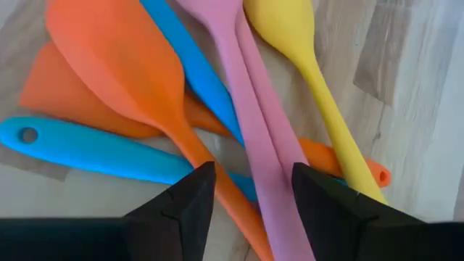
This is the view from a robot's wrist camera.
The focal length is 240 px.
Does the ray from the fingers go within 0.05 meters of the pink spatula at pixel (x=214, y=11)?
nope
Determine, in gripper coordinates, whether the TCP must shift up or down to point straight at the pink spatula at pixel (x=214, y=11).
up
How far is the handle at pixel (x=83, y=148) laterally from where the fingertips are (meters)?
0.073 meters to the left
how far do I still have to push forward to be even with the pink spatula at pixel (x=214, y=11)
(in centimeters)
roughly 3.7 centimeters
